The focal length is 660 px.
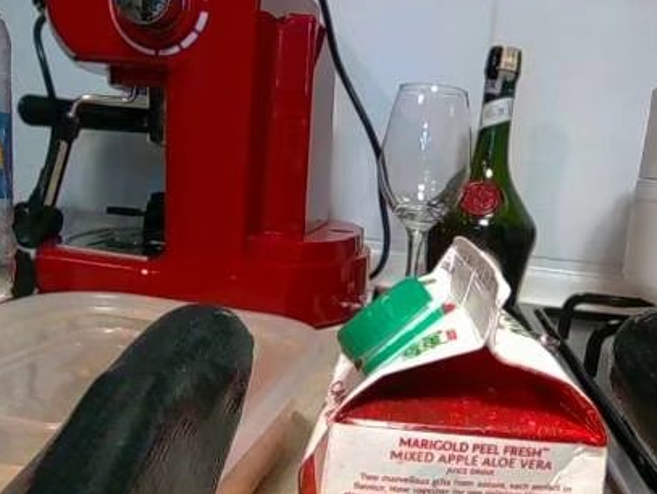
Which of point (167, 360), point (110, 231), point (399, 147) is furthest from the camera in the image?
point (110, 231)

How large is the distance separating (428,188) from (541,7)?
237 millimetres

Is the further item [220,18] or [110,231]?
[110,231]

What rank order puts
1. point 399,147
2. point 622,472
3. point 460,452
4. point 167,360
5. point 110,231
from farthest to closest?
point 110,231 > point 399,147 > point 622,472 > point 460,452 > point 167,360

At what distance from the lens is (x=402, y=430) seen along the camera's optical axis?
150mm

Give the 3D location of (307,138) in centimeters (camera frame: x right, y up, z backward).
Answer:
(-1.6, 8.6, -52.8)

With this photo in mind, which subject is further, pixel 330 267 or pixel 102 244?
pixel 102 244

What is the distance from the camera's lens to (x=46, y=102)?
616 mm

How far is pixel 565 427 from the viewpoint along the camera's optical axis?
15.0 cm

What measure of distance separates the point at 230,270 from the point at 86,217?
0.270m

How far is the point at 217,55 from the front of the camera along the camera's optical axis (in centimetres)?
48.7

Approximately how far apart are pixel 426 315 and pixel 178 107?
1.227 ft

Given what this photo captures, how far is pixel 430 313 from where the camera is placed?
0.569ft

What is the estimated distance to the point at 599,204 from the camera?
64.8 cm

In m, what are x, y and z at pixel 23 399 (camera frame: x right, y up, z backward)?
(-0.108, -0.055, -0.236)

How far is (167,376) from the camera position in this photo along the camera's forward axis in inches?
2.92

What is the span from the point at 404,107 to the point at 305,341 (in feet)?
1.045

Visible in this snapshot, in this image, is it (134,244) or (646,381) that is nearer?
(646,381)

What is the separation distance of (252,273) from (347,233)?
0.106 metres

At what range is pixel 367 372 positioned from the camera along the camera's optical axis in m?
0.176

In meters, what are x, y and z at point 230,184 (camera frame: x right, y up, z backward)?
(-0.073, 0.046, -0.497)

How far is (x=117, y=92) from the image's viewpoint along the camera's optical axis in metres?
0.688
